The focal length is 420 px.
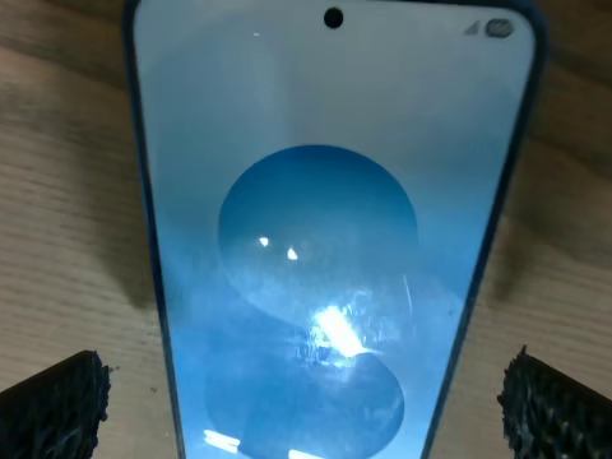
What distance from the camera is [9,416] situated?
0.066 m

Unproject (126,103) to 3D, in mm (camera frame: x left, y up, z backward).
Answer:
(37, 26, -86)

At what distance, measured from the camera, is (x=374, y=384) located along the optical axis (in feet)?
0.374

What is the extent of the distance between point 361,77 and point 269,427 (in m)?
0.101

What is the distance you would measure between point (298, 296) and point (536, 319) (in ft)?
0.207

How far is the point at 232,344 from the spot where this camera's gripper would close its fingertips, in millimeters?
24

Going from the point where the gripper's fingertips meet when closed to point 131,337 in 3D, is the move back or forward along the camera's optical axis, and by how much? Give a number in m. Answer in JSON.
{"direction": "forward", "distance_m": 0.019}

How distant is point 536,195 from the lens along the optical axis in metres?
0.093

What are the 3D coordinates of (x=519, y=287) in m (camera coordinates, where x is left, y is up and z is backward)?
(-0.054, -0.015, -0.104)

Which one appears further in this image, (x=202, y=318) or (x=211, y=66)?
(x=202, y=318)

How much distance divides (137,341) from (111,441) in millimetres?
47

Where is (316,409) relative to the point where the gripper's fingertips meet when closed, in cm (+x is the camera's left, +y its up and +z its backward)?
(-0.4, -1.8, -2.3)

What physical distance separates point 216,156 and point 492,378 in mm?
98

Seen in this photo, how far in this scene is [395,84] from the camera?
0.083 m

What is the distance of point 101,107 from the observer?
0.284 ft

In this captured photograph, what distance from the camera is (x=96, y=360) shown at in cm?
9.2

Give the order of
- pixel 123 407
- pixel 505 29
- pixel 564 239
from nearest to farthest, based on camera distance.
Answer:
pixel 505 29, pixel 564 239, pixel 123 407

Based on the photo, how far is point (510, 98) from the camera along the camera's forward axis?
0.083 metres

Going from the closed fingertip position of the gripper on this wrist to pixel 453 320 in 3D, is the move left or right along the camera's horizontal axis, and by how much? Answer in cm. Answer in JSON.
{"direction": "right", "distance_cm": 3.9}

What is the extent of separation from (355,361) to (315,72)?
0.239ft

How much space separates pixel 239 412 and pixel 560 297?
9.4 cm

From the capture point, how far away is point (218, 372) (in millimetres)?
115

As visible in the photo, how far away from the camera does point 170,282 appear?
4.08 inches

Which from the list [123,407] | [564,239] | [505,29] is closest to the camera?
[505,29]

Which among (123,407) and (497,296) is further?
(123,407)

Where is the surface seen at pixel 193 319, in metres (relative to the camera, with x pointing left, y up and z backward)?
(0.029, -0.023, -0.107)
